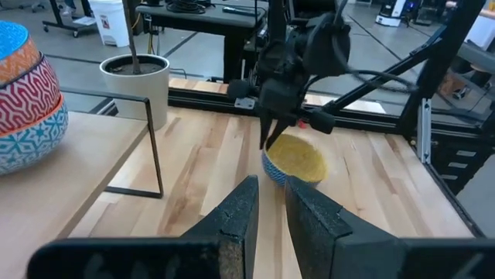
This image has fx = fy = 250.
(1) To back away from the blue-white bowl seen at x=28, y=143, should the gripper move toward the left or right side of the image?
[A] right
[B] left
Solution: [A] right
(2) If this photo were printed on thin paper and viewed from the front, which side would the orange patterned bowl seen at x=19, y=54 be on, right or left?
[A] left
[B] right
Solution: [A] left
